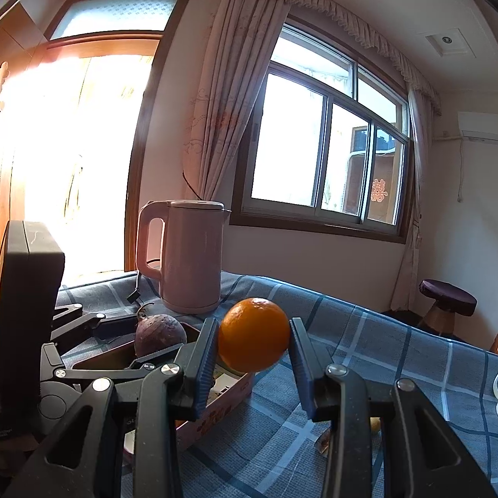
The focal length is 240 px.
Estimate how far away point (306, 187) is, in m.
1.505
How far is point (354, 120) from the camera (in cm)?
149.9
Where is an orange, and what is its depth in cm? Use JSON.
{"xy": [253, 331], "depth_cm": 10.2}
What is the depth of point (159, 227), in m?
1.131
